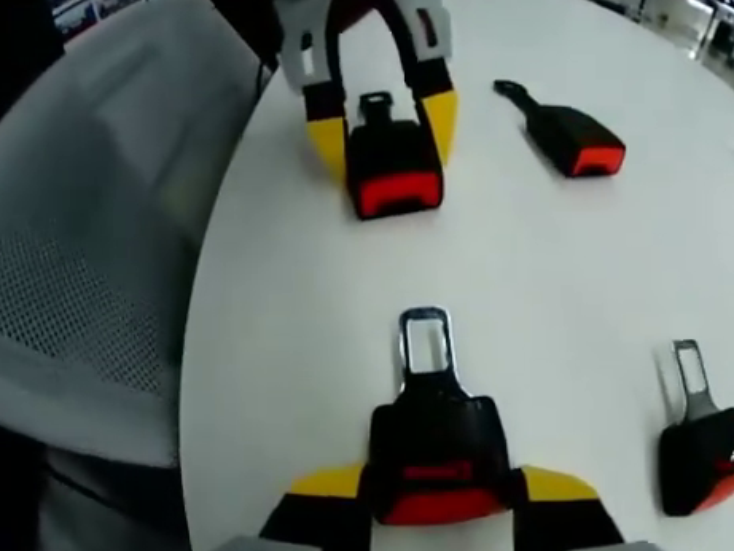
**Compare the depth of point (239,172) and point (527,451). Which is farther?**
point (239,172)

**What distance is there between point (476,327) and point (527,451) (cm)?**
roughly 6.1 centimetres

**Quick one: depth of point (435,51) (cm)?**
roughly 16.0 centimetres

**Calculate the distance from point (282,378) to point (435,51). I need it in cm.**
roughly 19.0 centimetres

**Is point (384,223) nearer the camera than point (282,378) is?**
no

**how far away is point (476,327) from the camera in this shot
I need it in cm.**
roughly 14.8 centimetres

